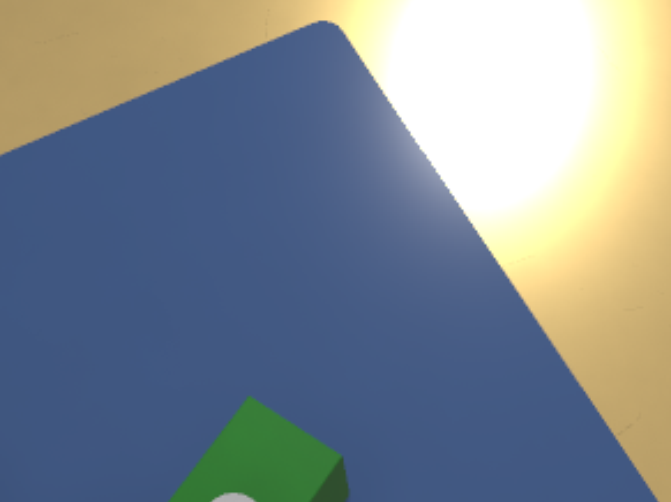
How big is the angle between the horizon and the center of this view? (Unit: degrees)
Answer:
61°
